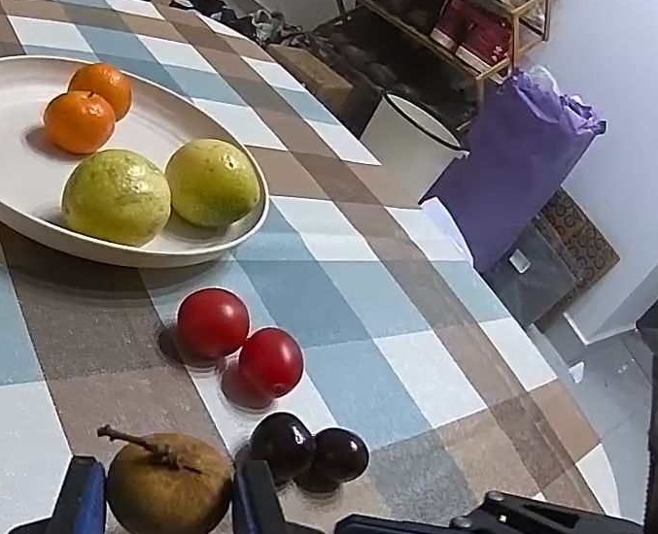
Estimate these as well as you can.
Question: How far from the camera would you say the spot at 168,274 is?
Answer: 11.5 inches

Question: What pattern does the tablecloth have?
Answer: A checkered pattern

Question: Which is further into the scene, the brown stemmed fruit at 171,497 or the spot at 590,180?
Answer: The spot at 590,180

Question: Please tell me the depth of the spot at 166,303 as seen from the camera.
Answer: 10.9 inches

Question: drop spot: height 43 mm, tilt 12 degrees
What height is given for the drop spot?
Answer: The drop spot's height is 43 mm.

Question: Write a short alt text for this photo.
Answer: Assorted fruits on a table and a pale plate, seen from a gripper's camera.

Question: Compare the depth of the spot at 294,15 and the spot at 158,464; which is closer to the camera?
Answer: The spot at 158,464

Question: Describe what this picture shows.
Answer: A gripper is around a brown fruit with a stem on a table, with red and dark round fruits nearby, a plate of green and orange fruits, and a purple bag in the background.

